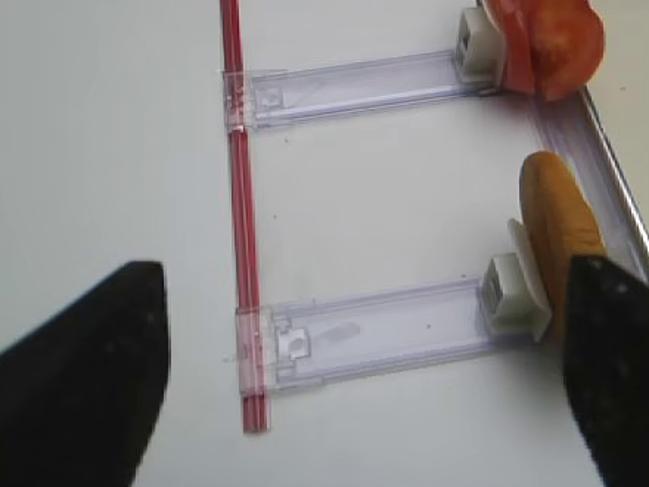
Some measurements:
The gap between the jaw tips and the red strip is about 23.6 centimeters.
